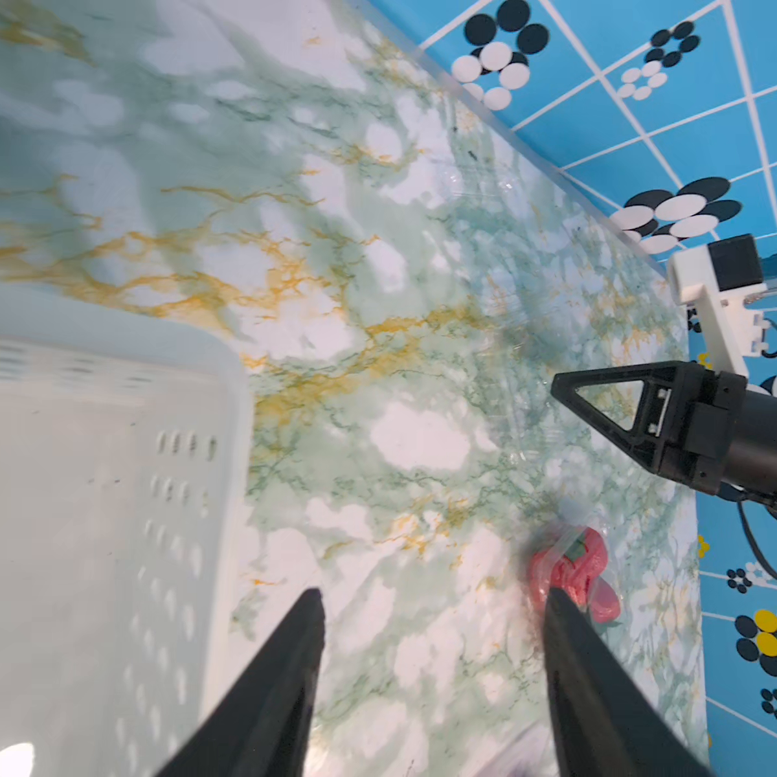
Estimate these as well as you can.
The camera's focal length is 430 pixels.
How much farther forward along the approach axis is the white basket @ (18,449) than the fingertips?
64 millimetres
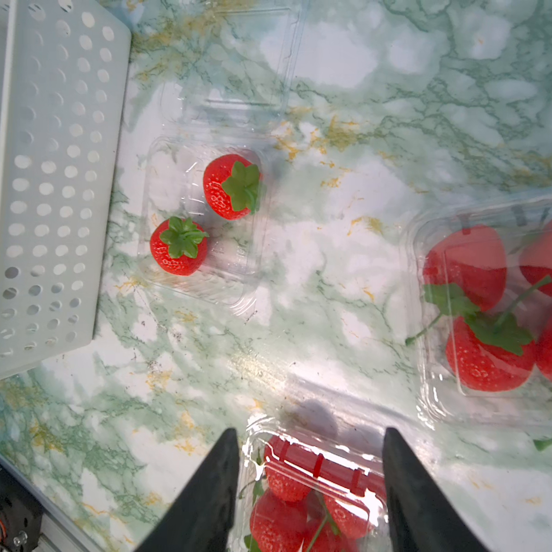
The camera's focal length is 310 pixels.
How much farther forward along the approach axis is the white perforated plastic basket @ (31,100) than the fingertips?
158 millimetres
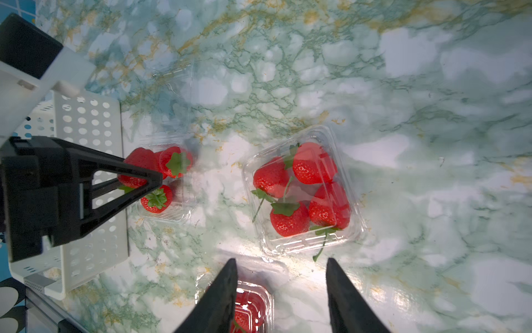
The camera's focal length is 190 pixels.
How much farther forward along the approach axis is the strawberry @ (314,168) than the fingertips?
89 millimetres
